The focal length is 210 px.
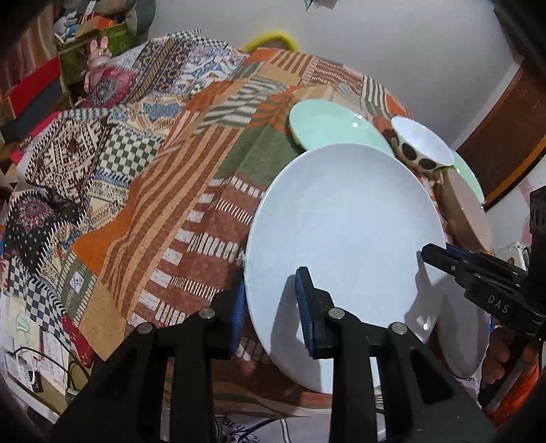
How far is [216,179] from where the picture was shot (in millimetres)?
229

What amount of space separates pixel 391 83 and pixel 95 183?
1.84m

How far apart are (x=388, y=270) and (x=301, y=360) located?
100mm

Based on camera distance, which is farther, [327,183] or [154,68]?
[154,68]

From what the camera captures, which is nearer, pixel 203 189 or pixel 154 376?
pixel 154 376

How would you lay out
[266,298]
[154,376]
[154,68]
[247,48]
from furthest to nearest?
[247,48] > [154,68] > [266,298] > [154,376]

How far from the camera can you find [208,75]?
47.8 cm

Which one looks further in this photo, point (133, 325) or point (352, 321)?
point (133, 325)

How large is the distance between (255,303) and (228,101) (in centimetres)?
40.0

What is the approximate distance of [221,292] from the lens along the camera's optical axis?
93 millimetres

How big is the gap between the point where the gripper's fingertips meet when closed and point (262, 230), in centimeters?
3.2

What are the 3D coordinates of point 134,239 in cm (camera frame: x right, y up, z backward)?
(-14.3, -2.0, -18.1)

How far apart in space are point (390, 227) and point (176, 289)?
0.19m

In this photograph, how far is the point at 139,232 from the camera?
186 mm

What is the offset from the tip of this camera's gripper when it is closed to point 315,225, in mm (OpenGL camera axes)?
(28, 31, -8)

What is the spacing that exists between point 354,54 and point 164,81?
1.27m

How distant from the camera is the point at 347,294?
13.0cm

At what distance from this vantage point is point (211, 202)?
0.20 meters

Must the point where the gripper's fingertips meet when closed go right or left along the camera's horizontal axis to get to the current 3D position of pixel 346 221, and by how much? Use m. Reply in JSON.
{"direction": "right", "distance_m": 0.054}

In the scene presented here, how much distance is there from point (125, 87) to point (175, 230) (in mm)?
614

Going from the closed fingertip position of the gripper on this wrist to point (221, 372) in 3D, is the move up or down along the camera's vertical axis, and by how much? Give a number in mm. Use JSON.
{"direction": "down", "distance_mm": 76}

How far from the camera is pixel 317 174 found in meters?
0.14

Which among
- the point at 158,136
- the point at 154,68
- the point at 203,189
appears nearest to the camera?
the point at 203,189

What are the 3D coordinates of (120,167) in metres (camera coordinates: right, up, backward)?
(-0.298, 0.102, -0.319)

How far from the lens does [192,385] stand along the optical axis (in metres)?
0.04

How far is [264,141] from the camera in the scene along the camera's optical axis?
0.794 ft

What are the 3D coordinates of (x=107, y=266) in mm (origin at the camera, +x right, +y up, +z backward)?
(-213, -60, -201)
